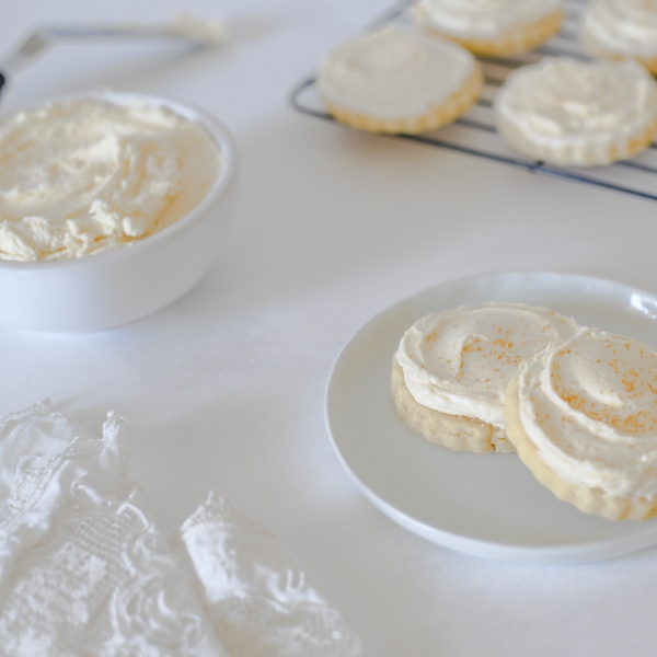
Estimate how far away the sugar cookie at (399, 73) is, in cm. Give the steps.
Edges: (317, 79), (482, 79)
Real size ≈ 7.5 cm
Size in the image = 482 − 317 = 165 px
Focal length ≈ 1320 px
Depth = focal length × real size / size in the image = 1320 × 7.5 / 165 = 60.0 cm
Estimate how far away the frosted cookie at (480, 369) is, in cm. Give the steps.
Edges: (403, 334), (575, 332)
Real size ≈ 6.1 cm
Size in the image = √((575 − 403)² + (334 − 332)²) = 172 px
Depth = focal length × real size / size in the image = 1320 × 6.1 / 172 = 46.8 cm
